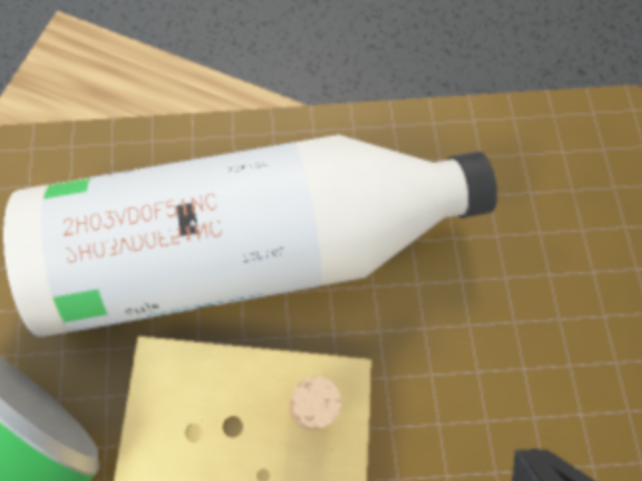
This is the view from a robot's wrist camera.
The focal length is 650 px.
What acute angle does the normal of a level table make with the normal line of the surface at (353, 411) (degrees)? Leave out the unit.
0

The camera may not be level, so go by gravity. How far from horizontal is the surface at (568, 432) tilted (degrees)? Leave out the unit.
0

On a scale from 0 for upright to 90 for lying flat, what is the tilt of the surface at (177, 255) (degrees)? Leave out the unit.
58

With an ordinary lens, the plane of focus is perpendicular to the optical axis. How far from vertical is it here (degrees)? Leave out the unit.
73

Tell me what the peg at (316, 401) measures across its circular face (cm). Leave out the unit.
2

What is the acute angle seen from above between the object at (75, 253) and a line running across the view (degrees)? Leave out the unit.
12

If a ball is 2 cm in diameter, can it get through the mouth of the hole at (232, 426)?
no

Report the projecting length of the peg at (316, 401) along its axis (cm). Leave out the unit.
5

